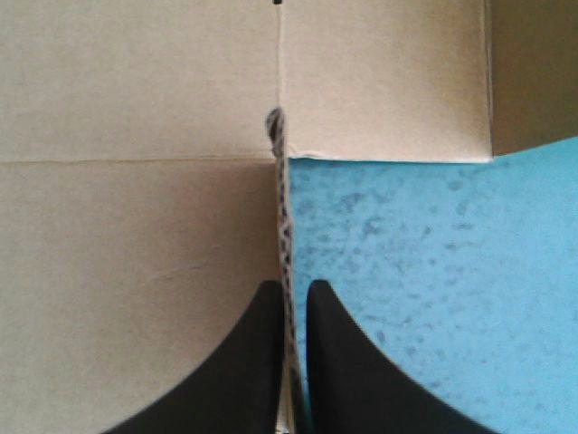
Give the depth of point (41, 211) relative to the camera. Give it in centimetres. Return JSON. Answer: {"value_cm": 17}
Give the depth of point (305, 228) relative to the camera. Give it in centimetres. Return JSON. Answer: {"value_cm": 19}
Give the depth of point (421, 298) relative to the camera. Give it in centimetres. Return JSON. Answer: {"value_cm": 21}
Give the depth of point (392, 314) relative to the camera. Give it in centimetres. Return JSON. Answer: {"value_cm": 20}
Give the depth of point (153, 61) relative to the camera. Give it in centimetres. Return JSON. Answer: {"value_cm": 18}
